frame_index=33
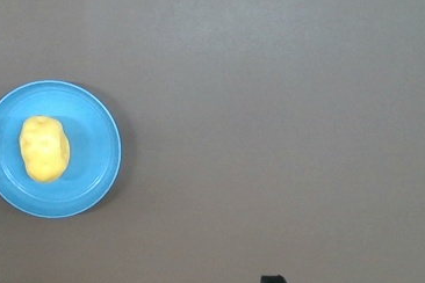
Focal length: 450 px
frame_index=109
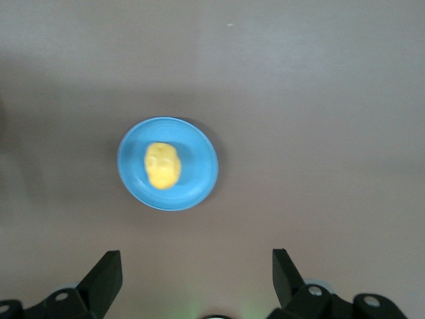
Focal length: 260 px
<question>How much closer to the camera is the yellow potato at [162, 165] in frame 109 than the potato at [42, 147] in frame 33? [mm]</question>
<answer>123 mm</answer>
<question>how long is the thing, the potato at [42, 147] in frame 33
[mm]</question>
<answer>Approximately 90 mm</answer>
